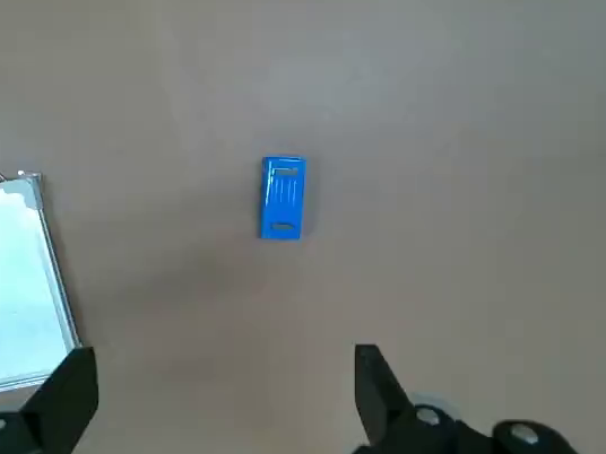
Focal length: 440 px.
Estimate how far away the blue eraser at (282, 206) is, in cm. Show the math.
Actual size: about 10.9 cm
Edge pixels: (281, 238), (284, 156)
Size in pixels = sqrt((284 - 281)^2 + (238 - 156)^2) = 82 px
Depth = focal length * actual size / size in pixels = 440 * 10.9 / 82 = 58.5 cm
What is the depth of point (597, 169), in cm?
59.9
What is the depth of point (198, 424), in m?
0.651
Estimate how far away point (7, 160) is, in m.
0.602
